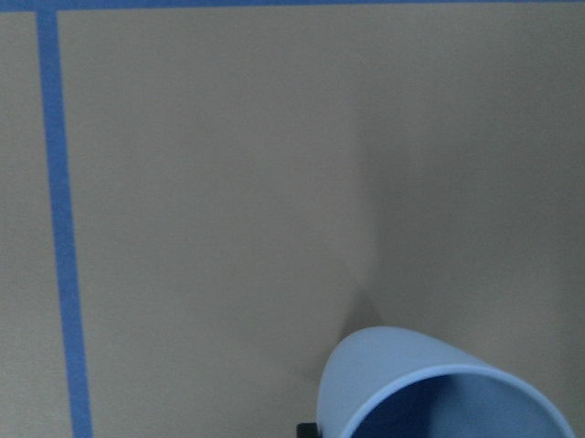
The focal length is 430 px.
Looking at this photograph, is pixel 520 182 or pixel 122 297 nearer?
pixel 122 297

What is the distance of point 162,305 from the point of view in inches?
8.89

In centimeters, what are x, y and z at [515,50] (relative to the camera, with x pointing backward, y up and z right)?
(-24.0, 9.7, 12.6)

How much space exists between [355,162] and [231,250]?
3.25 inches

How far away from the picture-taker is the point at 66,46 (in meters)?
0.211

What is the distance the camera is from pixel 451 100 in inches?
9.36

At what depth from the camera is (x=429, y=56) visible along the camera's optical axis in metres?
0.234

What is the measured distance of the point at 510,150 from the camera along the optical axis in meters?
0.244

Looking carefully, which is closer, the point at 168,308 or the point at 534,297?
the point at 168,308

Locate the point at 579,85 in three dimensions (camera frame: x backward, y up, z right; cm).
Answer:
(-24.7, 8.0, 16.7)

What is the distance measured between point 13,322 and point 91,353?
0.042 meters

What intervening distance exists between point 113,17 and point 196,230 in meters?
0.115

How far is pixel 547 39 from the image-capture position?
0.242 m

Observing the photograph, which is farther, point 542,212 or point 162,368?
point 542,212

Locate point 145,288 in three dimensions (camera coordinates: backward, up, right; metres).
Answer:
(-0.224, -0.036, -0.078)

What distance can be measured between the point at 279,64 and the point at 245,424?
197mm

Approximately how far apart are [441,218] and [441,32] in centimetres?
10.3

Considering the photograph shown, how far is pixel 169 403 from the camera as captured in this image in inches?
9.04

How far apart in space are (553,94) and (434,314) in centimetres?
14.5

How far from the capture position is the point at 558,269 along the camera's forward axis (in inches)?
9.97

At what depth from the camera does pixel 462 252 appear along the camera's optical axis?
24.5 cm
